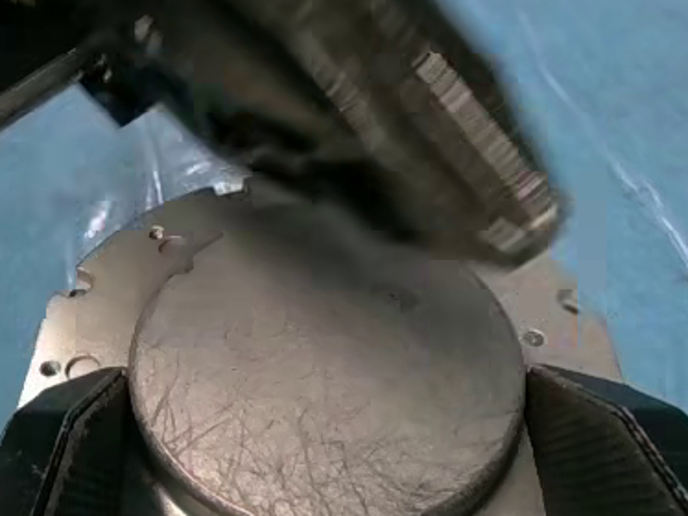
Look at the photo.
Q1. For this image, determine the depth of the surface at <233, 247>. I need it in inches. Leave out the unit.
A1. 4

Q2. Measure the straight-line distance from the surface at <321, 260> to the surface at <578, 70>. I need it in inches. Leave out the unit.
A2. 8

Q3. Estimate how far from the lens the surface at <93, 234> is. I need it in inches. Leave out the unit.
A3. 9

